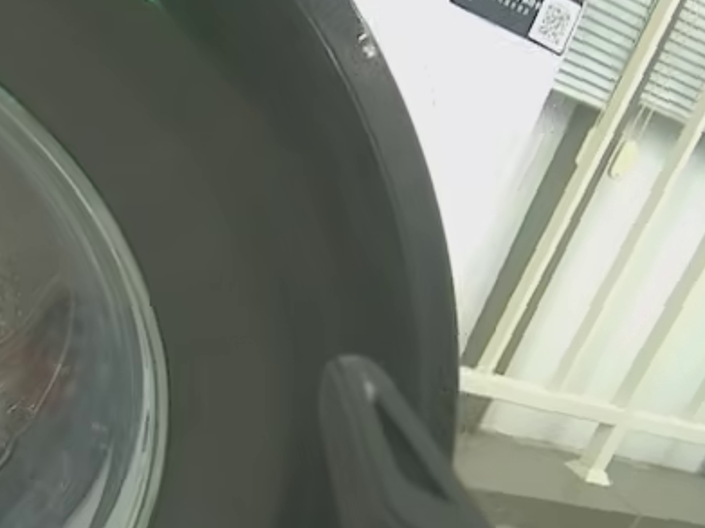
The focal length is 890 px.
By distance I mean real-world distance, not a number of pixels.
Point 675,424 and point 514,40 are 1.66 metres apart.
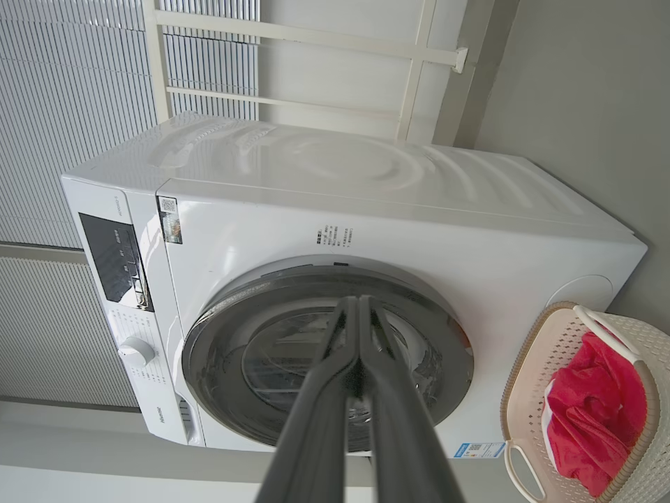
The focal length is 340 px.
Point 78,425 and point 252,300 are 2.44 metres apart.
